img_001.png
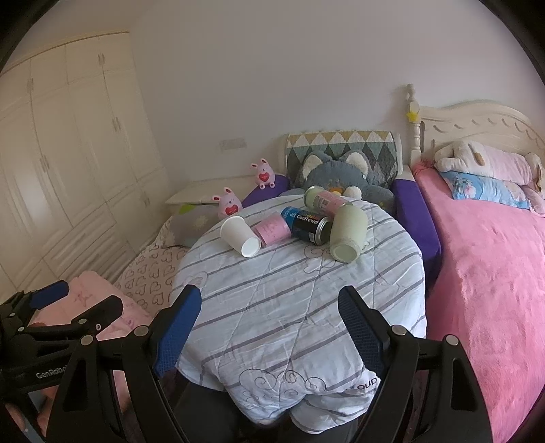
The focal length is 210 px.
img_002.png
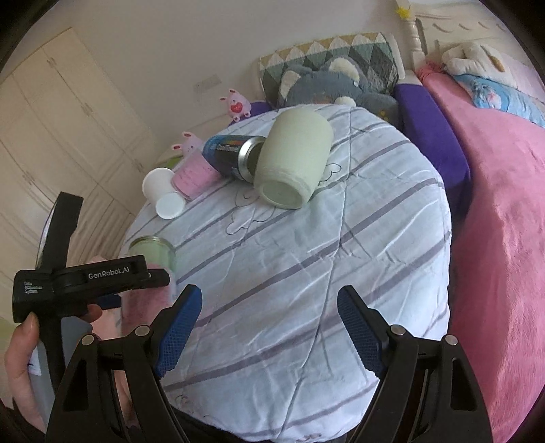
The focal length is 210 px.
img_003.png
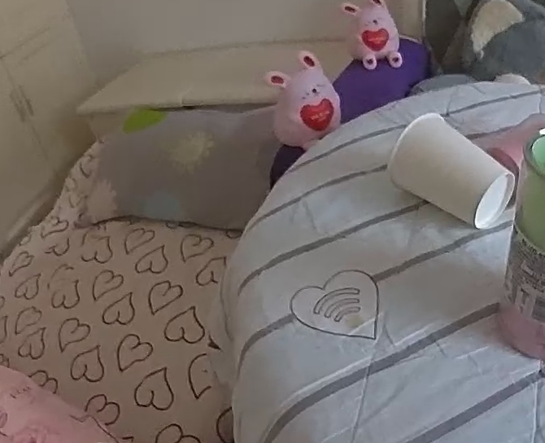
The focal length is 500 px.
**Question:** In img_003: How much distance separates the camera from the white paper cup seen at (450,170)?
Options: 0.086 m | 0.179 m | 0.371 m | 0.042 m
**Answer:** 0.371 m

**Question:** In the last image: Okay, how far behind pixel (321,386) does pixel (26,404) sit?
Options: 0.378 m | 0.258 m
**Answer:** 0.378 m

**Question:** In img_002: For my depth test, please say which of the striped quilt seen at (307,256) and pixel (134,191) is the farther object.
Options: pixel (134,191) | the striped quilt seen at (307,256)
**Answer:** pixel (134,191)

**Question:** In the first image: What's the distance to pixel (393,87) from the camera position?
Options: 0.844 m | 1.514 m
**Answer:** 0.844 m

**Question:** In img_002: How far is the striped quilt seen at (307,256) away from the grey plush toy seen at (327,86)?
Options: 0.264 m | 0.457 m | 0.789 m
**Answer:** 0.789 m

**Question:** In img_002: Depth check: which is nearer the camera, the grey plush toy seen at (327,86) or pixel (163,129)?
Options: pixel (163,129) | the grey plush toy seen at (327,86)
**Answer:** the grey plush toy seen at (327,86)

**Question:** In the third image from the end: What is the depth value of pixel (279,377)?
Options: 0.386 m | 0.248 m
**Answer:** 0.248 m

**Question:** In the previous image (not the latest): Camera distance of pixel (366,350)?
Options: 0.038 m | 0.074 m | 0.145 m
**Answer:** 0.074 m

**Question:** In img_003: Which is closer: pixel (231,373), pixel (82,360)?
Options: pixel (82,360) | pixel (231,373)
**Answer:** pixel (231,373)

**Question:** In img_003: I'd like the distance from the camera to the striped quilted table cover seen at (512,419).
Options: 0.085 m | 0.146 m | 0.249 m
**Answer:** 0.249 m

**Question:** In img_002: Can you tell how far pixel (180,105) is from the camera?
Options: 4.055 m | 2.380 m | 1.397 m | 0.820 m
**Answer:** 1.397 m

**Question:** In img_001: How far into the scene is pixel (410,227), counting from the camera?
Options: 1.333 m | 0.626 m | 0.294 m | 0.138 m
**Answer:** 0.626 m

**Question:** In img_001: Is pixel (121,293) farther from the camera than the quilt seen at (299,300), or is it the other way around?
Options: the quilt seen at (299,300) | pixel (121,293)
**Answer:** pixel (121,293)

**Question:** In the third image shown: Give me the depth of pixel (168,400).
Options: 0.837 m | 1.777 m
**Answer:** 0.837 m

